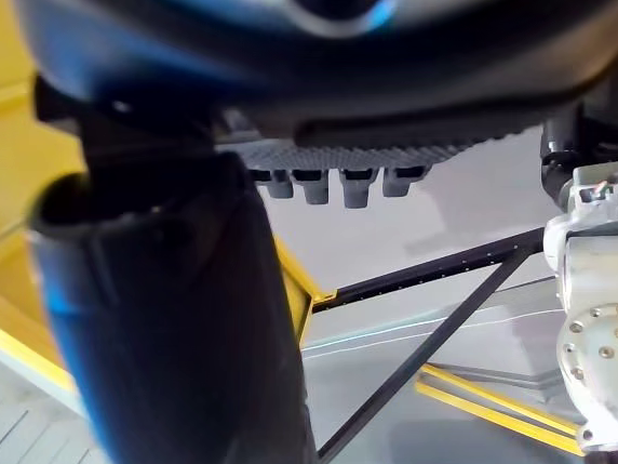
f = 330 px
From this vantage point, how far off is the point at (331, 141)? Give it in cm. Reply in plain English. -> Relative to the camera, the point at (331, 141) sits at a depth of 6.1cm.
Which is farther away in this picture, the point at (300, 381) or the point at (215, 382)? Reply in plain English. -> Between the point at (300, 381) and the point at (215, 382), the one lying at greater depth is the point at (300, 381).
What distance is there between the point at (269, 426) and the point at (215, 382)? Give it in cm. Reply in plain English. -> Straight-line distance, the point at (269, 426) to the point at (215, 382): 2.0cm.
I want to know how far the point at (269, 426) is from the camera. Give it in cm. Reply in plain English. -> The distance between the lens and the point at (269, 426) is 7.1cm.
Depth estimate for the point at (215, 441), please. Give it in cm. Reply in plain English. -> The point at (215, 441) lies at roughly 6.2cm from the camera.
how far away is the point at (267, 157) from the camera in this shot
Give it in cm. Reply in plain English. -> From the viewpoint of this photo, the point at (267, 157) is 7.4cm away.
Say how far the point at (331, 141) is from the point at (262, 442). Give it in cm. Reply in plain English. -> Between the point at (331, 141) and the point at (262, 442), the distance is 6.4cm.
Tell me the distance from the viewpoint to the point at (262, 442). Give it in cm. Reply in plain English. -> From where the picture was taken, the point at (262, 442) is about 7.0cm away.
